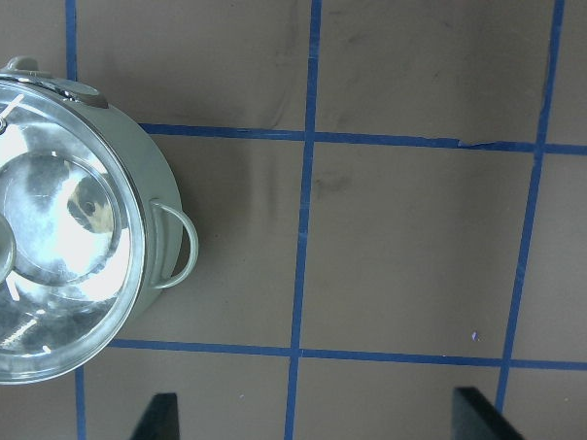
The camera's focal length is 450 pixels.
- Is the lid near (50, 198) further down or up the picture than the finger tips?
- up
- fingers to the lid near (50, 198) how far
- 0.322m
